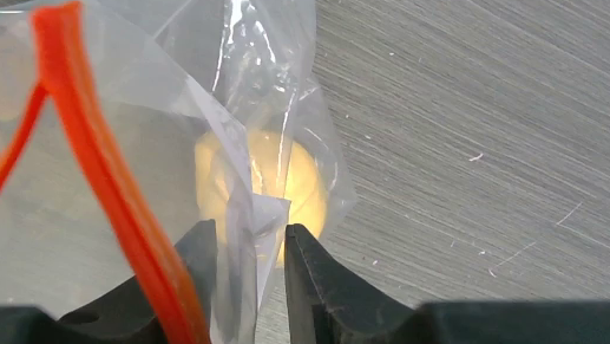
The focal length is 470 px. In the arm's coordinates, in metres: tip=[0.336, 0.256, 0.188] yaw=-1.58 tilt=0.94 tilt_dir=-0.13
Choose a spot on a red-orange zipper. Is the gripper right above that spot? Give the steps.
Red-orange zipper: at (161, 294)
Spot straight below the gripper: (213, 217)
Error right in the image ~ -0.025 m
Error up in the image ~ -0.007 m
Image right, in the arm's axes = (cos(yaw), sin(yaw)) = (cos(-1.58), sin(-1.58)) = (-0.009, -1.000)
Image up, in the arm's axes = (-sin(yaw), cos(yaw)) = (1.000, -0.009)
Move = error right * image right + error up * image up = -0.025 * (-0.009, -1.000) + (-0.007) * (1.000, -0.009) = (-0.007, 0.025) m
Target = tip + move = (0.336, 0.256) + (-0.007, 0.025) = (0.329, 0.281) m
Length of the move = sqrt((-0.007)**2 + 0.025**2) = 0.026 m
Lined up (within 0.02 m)? 0.026 >= 0.02, so no
